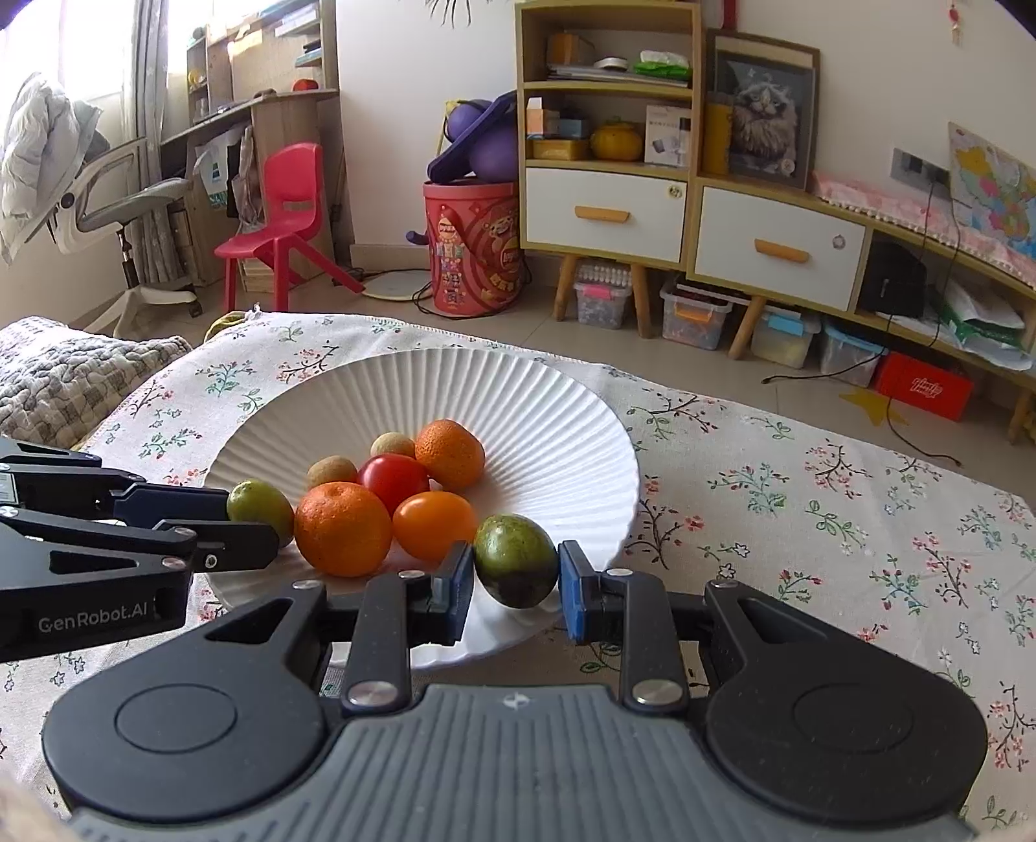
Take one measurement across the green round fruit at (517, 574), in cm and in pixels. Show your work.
Real span ~ 2.8 cm
Edges: (512, 514), (521, 608)
Apparent span = sqrt((521 - 512)**2 + (608 - 514)**2) = 94 px
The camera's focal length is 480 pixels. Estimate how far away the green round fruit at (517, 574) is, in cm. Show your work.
Distance = focal length * real span / apparent span = 480 * 2.8 / 94 = 14.3 cm
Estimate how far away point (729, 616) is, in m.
0.074
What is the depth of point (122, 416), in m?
0.299
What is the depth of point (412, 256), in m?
1.480
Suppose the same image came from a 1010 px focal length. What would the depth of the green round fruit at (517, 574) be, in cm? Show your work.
Distance = focal length * real span / apparent span = 1010 * 2.8 / 94 = 30.1 cm
